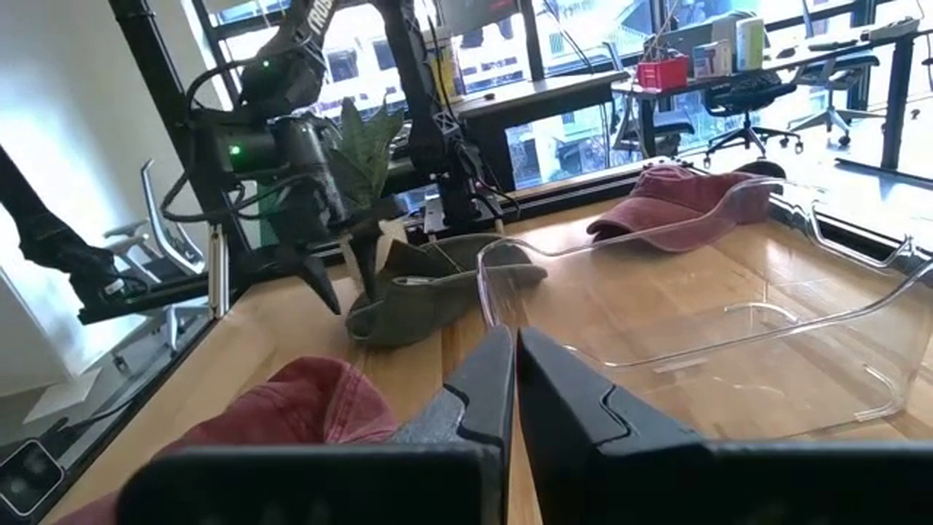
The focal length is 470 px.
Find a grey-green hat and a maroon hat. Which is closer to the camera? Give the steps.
Grey-green hat: pixel (432, 308), depth ≈ 50.5 cm
Maroon hat: pixel (675, 196), depth ≈ 57.4 cm
Compare the depths: 50.5 < 57.4
Closer to the camera: grey-green hat
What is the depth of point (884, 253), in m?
0.436
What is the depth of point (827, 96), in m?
3.495
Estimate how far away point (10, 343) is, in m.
2.684
